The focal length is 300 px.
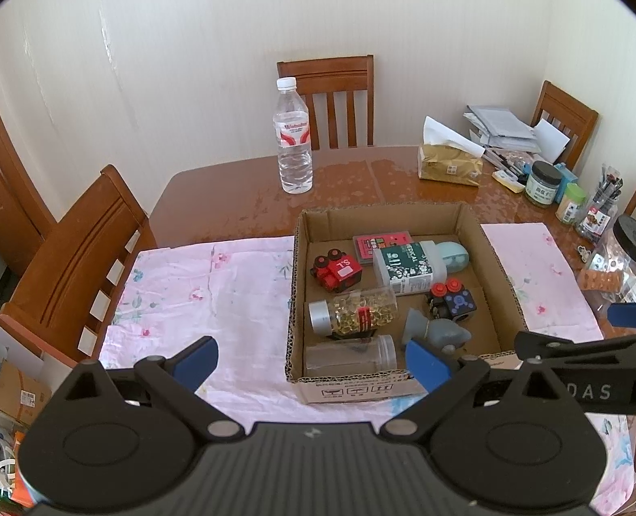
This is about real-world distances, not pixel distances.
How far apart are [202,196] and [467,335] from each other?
55.9 cm

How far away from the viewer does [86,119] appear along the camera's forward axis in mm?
1068

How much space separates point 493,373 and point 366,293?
0.761 feet

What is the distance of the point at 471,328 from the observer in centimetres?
33.2

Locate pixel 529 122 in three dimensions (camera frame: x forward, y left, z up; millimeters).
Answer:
(1224, -1157, 750)

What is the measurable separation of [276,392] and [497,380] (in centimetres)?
27.9

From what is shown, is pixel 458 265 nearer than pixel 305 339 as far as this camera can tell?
No

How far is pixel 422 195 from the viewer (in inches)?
21.48

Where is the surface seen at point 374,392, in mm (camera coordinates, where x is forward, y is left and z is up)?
(277, -57, -135)

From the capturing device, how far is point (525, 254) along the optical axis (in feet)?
1.38

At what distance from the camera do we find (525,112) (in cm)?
118.3

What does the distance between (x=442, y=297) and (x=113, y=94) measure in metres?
1.54

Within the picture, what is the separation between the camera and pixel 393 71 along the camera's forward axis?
1094 mm

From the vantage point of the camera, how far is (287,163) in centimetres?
53.2

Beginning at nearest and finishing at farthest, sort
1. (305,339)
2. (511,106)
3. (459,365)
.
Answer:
(459,365) → (305,339) → (511,106)

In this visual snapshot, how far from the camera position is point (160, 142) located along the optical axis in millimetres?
1249

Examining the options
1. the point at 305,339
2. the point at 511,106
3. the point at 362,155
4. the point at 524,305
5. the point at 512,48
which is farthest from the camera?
the point at 511,106

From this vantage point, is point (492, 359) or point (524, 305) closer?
point (492, 359)

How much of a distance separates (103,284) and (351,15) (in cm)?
124.4

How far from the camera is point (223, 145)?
1.30 metres

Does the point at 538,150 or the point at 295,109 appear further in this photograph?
the point at 538,150

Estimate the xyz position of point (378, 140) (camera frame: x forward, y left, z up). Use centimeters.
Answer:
(133.7, -28.8, 55.8)

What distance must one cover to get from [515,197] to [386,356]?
494mm
